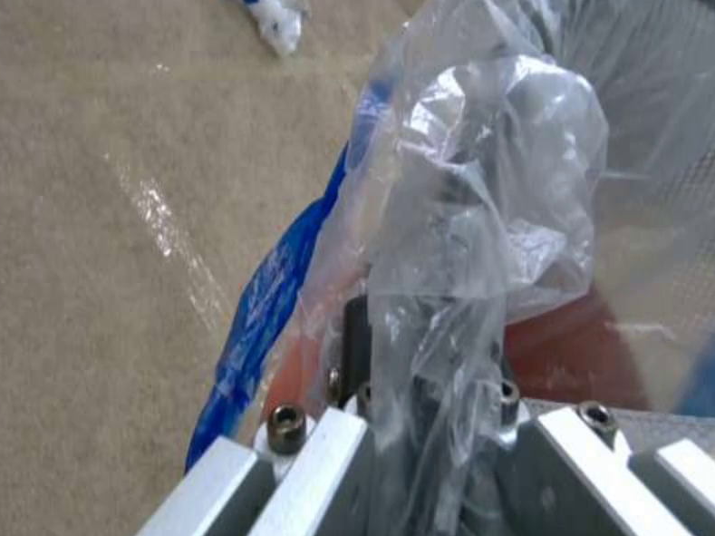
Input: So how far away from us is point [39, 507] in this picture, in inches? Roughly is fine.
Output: approximately 13 in
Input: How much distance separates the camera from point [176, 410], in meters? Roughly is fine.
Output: approximately 0.44 m
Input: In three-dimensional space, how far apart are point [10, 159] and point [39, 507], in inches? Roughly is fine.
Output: approximately 11 in
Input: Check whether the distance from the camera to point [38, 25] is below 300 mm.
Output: nope
